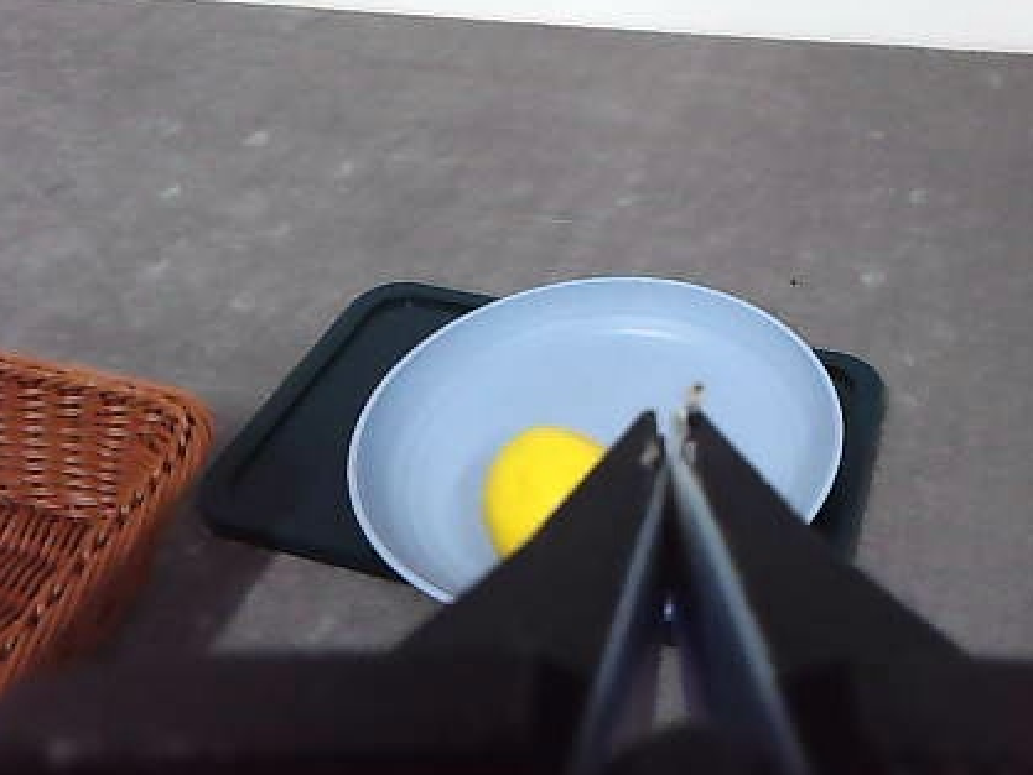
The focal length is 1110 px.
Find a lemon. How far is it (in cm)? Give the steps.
Pixel: (543, 461)
Edges: (488, 523), (571, 432)
Size in pixels = √((571 - 488)² + (523 - 432)²) = 123 px
Actual size ≈ 4.3 cm
Depth = focal length · actual size / size in pixels = 1110 · 4.3 / 123 = 38.8 cm
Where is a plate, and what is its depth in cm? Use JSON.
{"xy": [588, 352], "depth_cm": 51.9}
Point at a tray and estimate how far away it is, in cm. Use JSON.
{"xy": [273, 489], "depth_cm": 47.3}
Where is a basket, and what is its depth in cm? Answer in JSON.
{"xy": [21, 481], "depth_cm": 46.4}
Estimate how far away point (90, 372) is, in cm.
45.2
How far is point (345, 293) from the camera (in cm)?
59.0
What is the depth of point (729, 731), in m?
0.09
